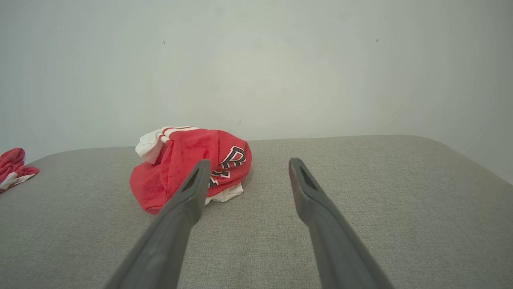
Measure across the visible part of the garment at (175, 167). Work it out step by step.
Physical size ≈ 16.2 cm
Endpoints: (131, 176), (251, 153)
Apparent size = √((251 − 131)² + (176 − 153)²) = 122 px
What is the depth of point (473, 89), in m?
0.52
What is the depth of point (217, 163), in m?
0.23
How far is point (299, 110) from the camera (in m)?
0.60
